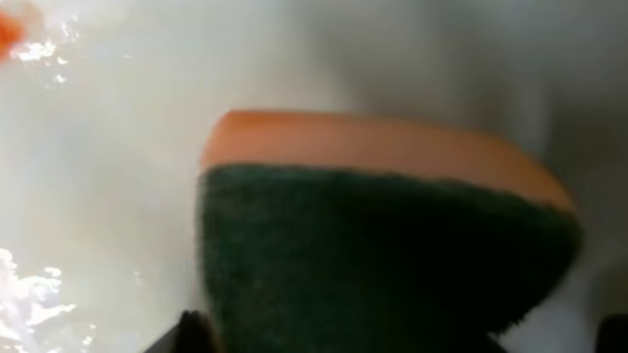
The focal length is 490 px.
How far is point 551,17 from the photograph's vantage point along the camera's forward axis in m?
0.088

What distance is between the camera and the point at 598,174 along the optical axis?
0.321 ft

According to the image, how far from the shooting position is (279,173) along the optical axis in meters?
0.066

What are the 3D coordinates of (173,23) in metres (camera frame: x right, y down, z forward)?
(-0.024, -0.026, 0.083)

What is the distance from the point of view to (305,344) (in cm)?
7.3

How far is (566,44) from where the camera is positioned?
0.292ft

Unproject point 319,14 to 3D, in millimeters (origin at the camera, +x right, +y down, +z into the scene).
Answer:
(1, -29, 86)

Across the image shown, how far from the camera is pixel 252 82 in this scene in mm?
89

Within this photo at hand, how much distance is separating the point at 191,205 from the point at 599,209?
0.271 ft

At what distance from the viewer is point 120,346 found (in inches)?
3.92

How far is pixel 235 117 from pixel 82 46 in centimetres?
2.8

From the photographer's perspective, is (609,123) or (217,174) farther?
(609,123)

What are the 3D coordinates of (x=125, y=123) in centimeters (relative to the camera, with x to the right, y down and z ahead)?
(-3.3, -0.9, 8.7)

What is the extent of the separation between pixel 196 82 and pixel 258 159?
0.026m

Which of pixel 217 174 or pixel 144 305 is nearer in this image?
pixel 217 174

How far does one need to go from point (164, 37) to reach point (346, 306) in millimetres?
54

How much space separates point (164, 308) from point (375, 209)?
2.14 inches

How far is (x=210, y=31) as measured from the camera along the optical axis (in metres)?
0.085

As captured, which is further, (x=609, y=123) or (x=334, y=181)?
(x=609, y=123)

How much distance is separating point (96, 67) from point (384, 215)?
55 millimetres

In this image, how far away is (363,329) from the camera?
0.072 meters
